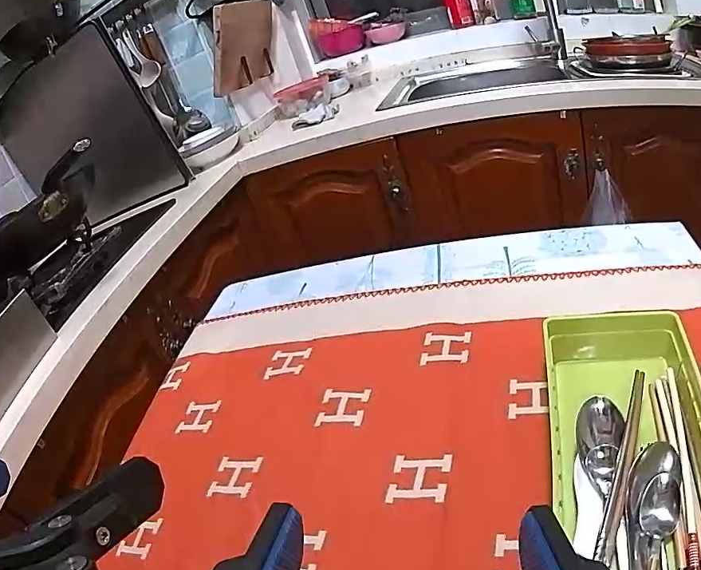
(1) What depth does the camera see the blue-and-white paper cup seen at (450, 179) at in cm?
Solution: I can't spot any blue-and-white paper cup.
(2) From this vantage point, how far off is point (654, 358) in cm?
Solution: Depth: 37 centimeters.
(3) distance from camera to the orange-clothed table seen at (389, 569) in cm?
Solution: 29 centimeters, roughly.
(4) quick q: point (220, 125) farther from cam than point (76, 73)? True or false?
Solution: True.
